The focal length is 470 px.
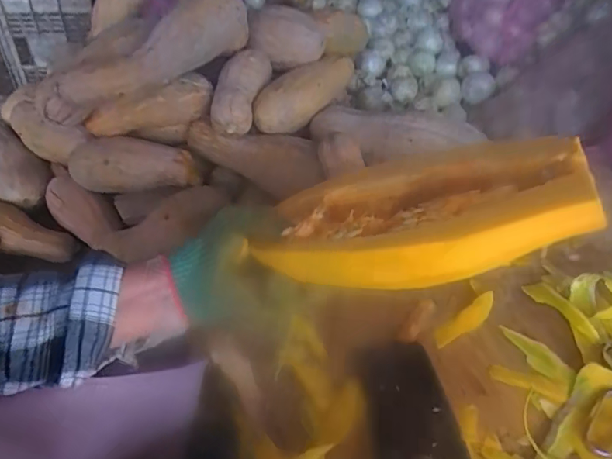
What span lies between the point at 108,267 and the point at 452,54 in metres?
1.872

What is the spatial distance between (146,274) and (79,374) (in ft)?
0.289

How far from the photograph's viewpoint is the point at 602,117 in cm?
123.5

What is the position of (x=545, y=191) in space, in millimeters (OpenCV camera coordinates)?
(150, -24, 293)

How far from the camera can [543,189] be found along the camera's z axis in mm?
295

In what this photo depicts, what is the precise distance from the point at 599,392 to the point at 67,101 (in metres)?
0.992

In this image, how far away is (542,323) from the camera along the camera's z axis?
579mm

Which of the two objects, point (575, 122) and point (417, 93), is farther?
point (417, 93)

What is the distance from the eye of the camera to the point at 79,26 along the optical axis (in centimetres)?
132.6

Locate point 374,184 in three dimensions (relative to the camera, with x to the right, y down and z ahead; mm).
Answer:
(58, -39, 396)

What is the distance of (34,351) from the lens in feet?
1.136

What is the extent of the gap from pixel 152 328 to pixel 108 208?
80.5cm

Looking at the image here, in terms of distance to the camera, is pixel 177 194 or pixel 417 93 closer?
pixel 177 194

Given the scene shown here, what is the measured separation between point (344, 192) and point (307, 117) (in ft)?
2.411

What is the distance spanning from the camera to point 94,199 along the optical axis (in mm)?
1079

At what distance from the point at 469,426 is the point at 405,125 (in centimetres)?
73.7

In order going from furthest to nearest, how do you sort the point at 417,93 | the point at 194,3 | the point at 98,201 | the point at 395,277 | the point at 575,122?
the point at 417,93
the point at 575,122
the point at 98,201
the point at 194,3
the point at 395,277

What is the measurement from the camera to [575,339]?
571 millimetres

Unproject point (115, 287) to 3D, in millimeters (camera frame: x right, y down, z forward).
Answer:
(-150, 45, 367)

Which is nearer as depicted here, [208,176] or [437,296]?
[437,296]

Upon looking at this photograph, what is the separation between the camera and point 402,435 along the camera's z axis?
458 millimetres

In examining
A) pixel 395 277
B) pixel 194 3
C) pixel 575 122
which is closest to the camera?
pixel 395 277

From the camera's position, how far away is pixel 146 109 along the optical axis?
106.2 centimetres
